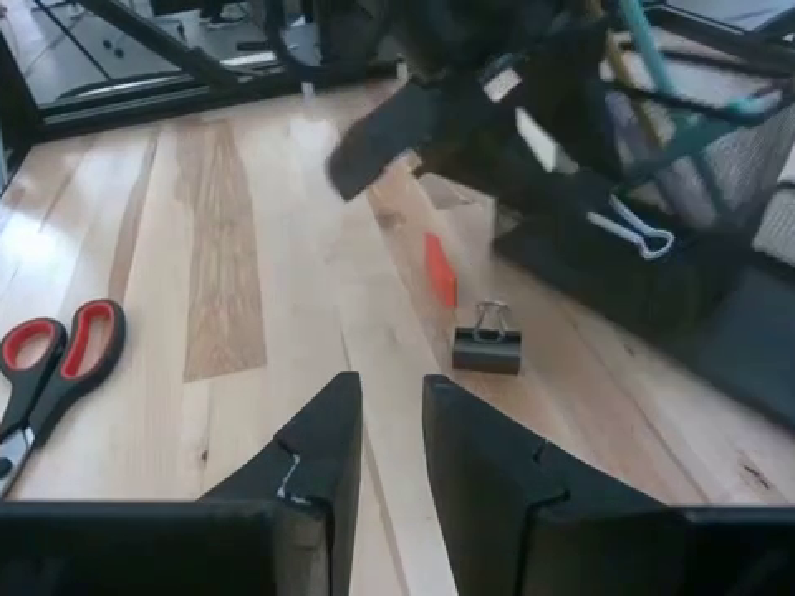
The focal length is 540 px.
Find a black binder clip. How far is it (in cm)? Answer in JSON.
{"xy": [484, 346], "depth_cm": 26.4}
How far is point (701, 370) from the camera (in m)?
0.252
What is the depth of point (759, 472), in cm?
21.2
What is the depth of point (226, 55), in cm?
60.0
